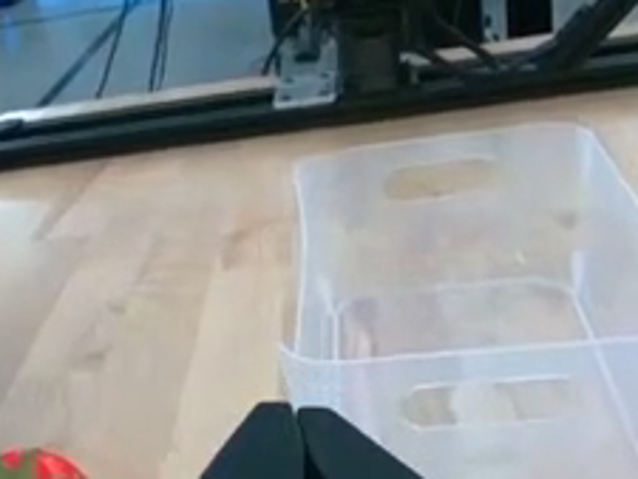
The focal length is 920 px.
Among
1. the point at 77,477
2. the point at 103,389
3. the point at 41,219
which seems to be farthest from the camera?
the point at 41,219

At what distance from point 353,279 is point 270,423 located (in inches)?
15.45

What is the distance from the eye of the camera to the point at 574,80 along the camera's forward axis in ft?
2.420

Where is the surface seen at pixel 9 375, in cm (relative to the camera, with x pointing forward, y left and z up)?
(46.8, 16.4, -7.2)

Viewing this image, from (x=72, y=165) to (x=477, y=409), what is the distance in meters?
0.537

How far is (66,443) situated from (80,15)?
499.6cm

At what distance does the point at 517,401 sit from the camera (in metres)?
0.297

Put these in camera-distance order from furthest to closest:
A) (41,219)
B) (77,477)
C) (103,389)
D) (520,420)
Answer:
1. (41,219)
2. (103,389)
3. (77,477)
4. (520,420)

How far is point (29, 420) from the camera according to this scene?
0.430 m

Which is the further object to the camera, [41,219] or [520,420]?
[41,219]

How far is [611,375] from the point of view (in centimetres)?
29.2

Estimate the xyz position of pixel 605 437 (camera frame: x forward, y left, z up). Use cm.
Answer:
(30.5, -9.2, -6.5)

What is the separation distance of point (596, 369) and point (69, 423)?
0.814 ft

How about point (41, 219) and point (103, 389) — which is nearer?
point (103, 389)

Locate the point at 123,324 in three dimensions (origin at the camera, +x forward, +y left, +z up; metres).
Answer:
(0.504, 0.110, -0.048)

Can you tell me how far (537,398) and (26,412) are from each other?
256 mm

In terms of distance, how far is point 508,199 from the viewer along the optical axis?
1.549 feet

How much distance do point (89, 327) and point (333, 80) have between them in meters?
0.360

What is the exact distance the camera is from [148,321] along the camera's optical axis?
0.504m

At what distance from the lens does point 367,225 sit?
0.481 meters

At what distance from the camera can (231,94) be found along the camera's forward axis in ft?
2.656

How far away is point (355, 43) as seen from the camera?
737 millimetres
